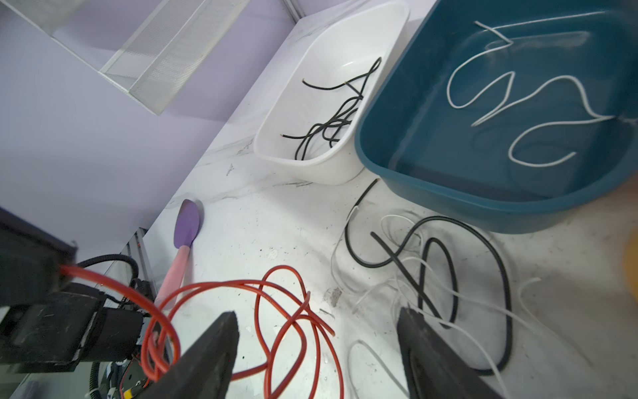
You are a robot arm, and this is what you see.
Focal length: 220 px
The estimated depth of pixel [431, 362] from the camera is 70 millimeters.
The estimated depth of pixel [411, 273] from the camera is 190 millimeters.
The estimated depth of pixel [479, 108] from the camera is 222 millimeters.
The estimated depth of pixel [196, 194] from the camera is 489 millimeters.
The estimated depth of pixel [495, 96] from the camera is 218 millimeters.
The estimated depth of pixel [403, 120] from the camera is 245 millimeters.
